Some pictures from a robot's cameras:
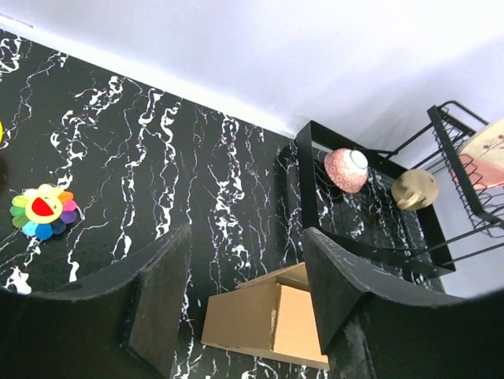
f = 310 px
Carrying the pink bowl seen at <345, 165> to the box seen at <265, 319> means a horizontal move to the left in the frame.
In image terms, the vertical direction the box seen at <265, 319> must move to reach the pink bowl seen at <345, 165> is up.
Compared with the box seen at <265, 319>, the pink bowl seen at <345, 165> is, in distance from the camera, farther.
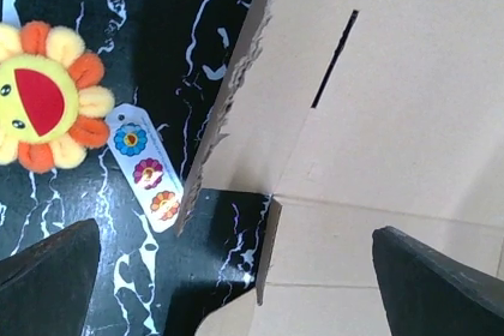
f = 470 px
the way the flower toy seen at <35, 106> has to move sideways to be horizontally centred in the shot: right.
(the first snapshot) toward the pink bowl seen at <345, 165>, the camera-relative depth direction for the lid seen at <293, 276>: farther
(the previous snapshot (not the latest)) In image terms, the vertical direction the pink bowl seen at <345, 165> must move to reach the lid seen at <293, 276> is down.
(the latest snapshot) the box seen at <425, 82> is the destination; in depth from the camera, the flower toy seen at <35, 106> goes farther
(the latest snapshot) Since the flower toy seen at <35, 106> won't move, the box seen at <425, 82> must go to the left in the image to meet it.
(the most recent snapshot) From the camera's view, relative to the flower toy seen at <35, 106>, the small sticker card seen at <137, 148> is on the right.
